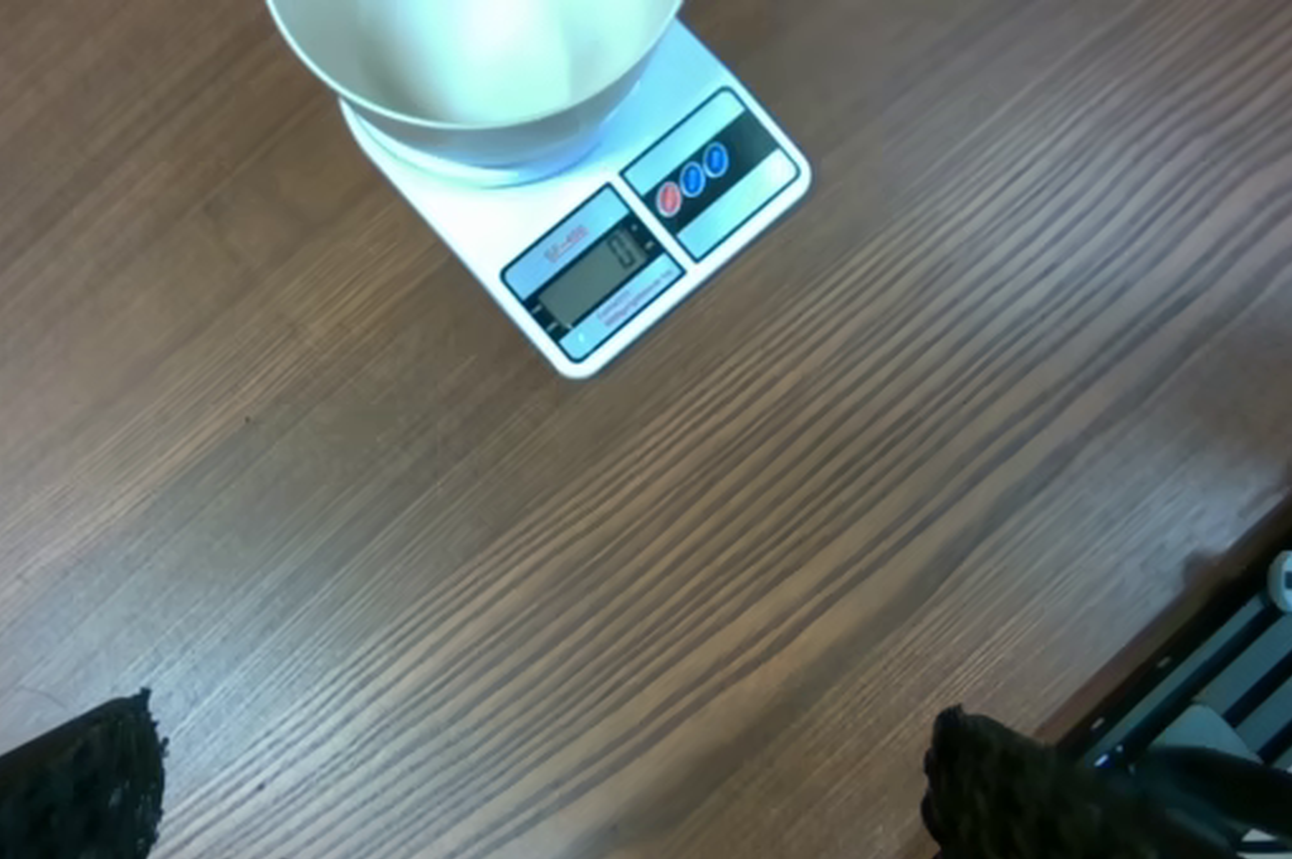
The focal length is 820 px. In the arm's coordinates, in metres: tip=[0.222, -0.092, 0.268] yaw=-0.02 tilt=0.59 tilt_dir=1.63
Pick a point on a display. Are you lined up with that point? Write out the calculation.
Display: pixel (618, 256)
Spot straight below the gripper: (590, 613)
Offset right in the picture ≈ 0.013 m
Offset up in the picture ≈ 0.161 m
Picture right, in the arm's axes = (cos(yaw), sin(yaw)) = (cos(-0.02), sin(-0.02)) = (1.000, -0.020)
Picture up, in the arm's axes = (-sin(yaw), cos(yaw)) = (0.020, 1.000)
Move = offset right × picture right + offset up × picture up = 0.013 × (1.000, -0.020) + 0.161 × (0.020, 1.000) = (0.016, 0.161) m
Goal = tip + move = (0.222, -0.092) + (0.016, 0.161) = (0.238, 0.069) m
Length of the move = √(0.016² + 0.161²) = 0.162 m
Lined up (within 0.02 m)? 0.162 ≥ 0.02, so no
